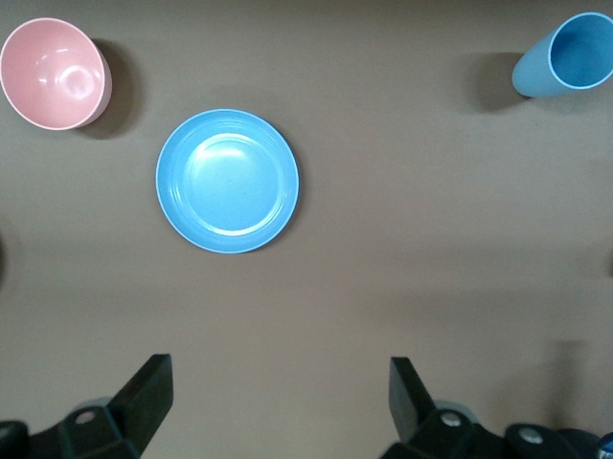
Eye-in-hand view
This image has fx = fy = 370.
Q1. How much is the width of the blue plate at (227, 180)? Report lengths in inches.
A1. 7.9 in

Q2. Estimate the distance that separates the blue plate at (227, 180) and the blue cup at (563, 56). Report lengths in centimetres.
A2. 47.0 cm

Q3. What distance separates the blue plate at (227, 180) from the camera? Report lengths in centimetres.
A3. 53.1 cm

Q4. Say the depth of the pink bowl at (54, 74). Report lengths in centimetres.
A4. 50.3 cm

